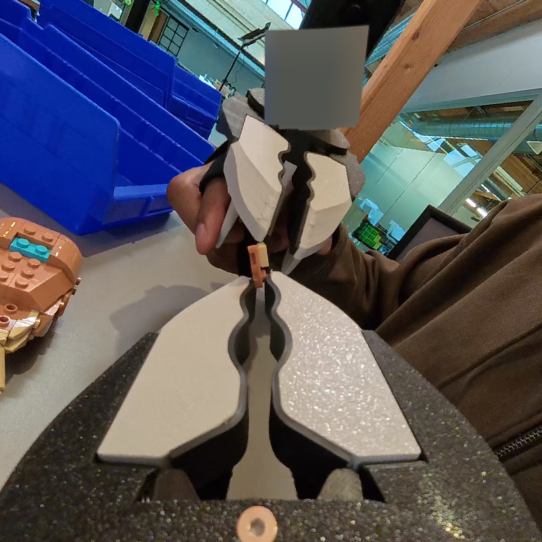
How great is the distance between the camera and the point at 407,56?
62.59 inches

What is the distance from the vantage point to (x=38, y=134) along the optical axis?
25.1cm

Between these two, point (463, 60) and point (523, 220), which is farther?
point (463, 60)

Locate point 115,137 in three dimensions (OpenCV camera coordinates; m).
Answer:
(-0.110, -0.091, 0.238)

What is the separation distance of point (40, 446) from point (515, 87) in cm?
405.8

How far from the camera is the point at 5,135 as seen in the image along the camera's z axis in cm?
25.7

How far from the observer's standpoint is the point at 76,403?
2.76 inches

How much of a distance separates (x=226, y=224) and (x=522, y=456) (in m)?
0.208

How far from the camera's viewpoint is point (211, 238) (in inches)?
7.16

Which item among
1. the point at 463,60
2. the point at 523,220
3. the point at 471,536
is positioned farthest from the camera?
the point at 463,60

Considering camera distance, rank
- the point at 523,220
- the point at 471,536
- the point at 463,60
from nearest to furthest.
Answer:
the point at 471,536 → the point at 523,220 → the point at 463,60

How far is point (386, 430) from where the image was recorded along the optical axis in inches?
2.60

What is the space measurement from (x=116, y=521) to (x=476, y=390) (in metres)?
0.252

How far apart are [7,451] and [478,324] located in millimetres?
312

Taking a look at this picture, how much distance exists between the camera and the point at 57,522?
1.93 inches

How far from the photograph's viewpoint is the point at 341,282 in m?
0.382

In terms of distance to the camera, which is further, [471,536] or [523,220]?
[523,220]

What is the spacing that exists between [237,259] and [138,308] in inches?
3.38

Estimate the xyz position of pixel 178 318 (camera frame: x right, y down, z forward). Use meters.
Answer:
(-0.029, 0.015, 0.099)

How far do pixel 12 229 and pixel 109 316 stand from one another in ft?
0.270

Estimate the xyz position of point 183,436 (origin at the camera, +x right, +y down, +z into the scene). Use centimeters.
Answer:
(-1.8, 3.4, 6.4)

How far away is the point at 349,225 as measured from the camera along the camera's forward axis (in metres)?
4.628
